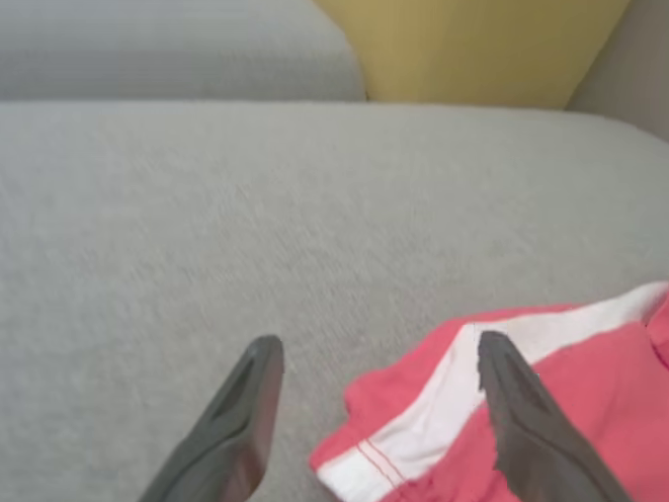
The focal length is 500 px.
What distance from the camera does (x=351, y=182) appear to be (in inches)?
12.15

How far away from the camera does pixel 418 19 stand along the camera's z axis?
0.582 meters

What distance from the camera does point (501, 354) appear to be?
0.092 metres

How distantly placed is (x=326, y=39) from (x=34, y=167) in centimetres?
44.8

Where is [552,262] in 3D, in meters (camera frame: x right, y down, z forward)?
(0.135, 0.007, 0.297)

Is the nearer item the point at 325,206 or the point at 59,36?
the point at 325,206

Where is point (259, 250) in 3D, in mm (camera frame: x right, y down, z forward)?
(-35, 0, 242)

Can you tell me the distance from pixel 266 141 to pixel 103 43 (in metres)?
0.233

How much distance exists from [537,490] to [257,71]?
0.524 meters

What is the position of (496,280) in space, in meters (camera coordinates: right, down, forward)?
(0.090, 0.016, 0.269)

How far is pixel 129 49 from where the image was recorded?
1.535ft

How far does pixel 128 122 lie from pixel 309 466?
230mm

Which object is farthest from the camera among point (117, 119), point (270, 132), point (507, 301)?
point (270, 132)

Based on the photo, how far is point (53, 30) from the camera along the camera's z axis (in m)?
0.443

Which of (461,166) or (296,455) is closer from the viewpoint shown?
(296,455)

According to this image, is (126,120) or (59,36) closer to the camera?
(126,120)

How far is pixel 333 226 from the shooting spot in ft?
0.888

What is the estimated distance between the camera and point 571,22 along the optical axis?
0.623 meters

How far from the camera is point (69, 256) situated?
212 millimetres

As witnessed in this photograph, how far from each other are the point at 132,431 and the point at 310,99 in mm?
478

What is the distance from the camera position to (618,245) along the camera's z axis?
13.25 inches

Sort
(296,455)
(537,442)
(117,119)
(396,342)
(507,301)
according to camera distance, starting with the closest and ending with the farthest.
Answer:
(537,442), (296,455), (396,342), (507,301), (117,119)
